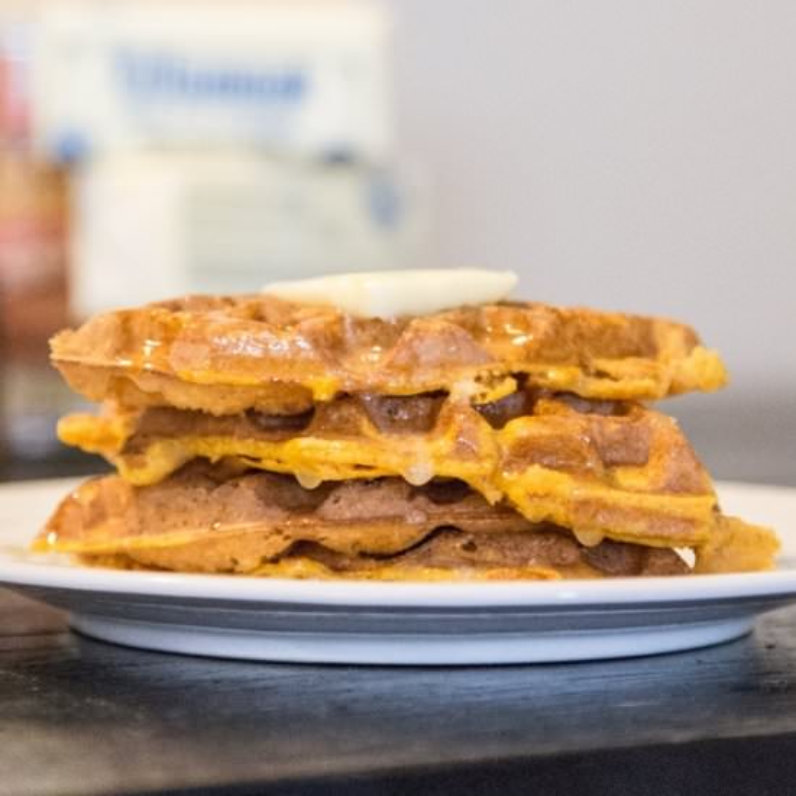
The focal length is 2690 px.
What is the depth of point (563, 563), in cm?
42.2
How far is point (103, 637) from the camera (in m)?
0.411
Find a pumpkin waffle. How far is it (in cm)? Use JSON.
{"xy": [349, 531], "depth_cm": 42.0}
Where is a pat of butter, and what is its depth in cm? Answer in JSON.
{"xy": [398, 291], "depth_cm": 43.2}
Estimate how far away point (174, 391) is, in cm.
42.5
